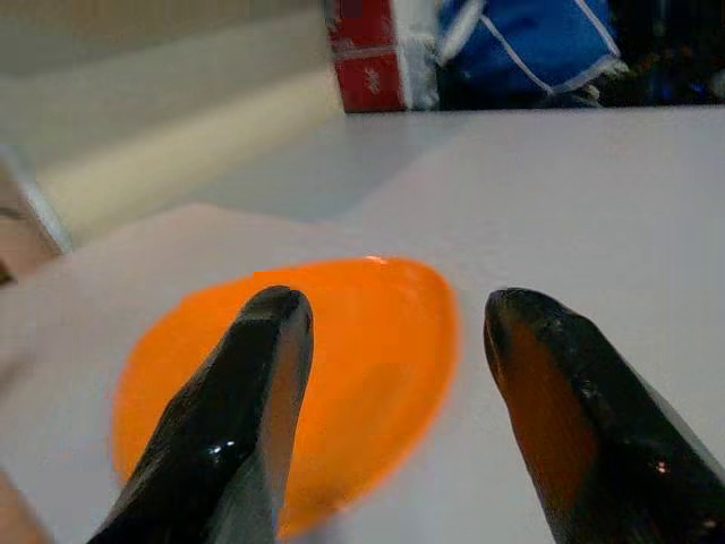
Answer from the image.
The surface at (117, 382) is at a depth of 0.27 m.
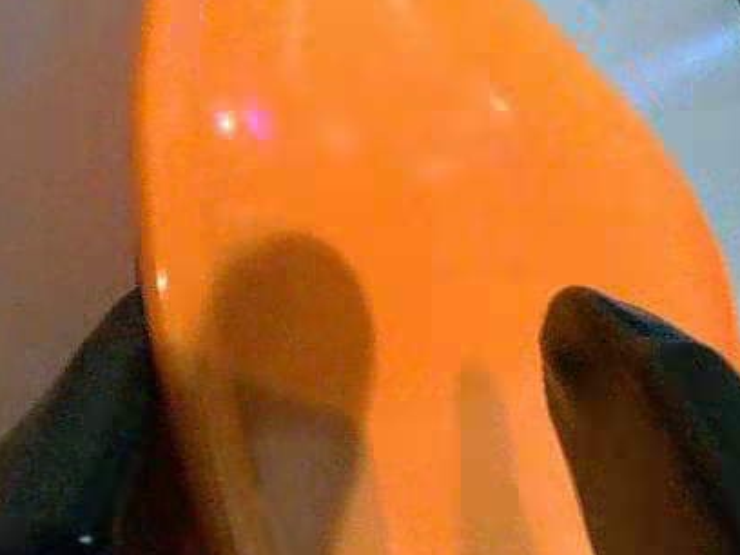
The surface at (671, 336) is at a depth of 0.08 m.
